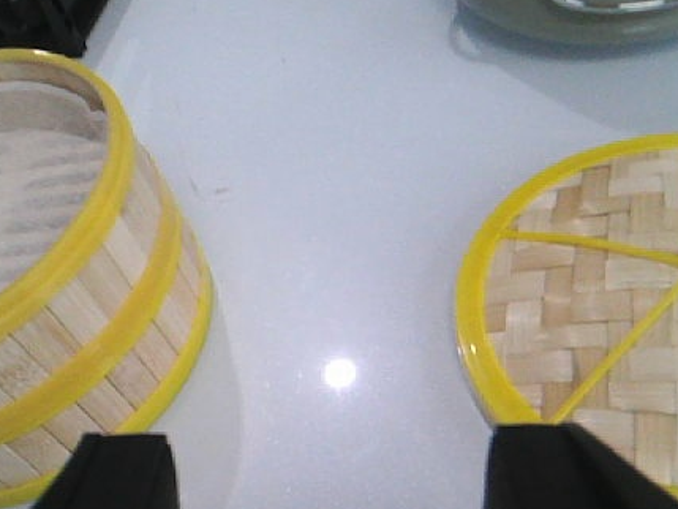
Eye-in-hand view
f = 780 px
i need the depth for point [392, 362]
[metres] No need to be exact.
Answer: 0.40 m
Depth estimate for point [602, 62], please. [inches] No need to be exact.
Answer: 20 in
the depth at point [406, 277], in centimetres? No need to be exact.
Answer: 43 cm
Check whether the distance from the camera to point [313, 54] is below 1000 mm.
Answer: yes
